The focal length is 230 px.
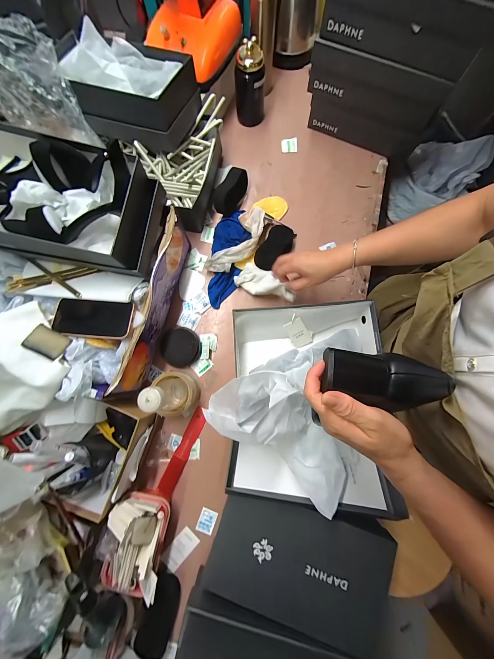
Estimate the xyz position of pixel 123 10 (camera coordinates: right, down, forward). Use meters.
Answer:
(-0.373, -0.958, 0.704)

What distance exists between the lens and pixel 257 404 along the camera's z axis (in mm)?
478

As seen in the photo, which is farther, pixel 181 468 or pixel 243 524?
pixel 181 468

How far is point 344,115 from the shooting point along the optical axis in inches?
23.68

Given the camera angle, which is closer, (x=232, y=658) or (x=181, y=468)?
(x=232, y=658)

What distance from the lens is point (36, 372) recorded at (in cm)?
39.2

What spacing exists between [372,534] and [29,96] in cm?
96.7

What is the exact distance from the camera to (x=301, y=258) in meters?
0.44

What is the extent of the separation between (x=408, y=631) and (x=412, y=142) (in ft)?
5.85

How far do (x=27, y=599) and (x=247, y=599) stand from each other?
0.37m

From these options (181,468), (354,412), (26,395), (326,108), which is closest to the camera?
(354,412)

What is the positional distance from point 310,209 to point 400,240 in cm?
32.9

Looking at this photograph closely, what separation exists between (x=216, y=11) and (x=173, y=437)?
96.8cm

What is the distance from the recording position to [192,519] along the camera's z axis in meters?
0.51

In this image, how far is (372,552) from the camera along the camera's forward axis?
40.4 cm

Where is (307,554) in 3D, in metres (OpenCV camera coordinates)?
(0.105, 0.392, 0.407)

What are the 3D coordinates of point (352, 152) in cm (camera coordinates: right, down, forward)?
(30.1, -50.8, 67.1)

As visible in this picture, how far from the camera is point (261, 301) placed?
585 mm

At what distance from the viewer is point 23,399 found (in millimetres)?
430

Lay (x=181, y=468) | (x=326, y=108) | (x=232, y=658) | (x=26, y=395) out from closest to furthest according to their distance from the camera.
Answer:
(x=232, y=658) < (x=26, y=395) < (x=181, y=468) < (x=326, y=108)

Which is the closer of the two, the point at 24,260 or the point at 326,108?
the point at 24,260

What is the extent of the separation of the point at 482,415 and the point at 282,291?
0.36m

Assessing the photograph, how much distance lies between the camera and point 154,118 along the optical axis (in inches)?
18.31
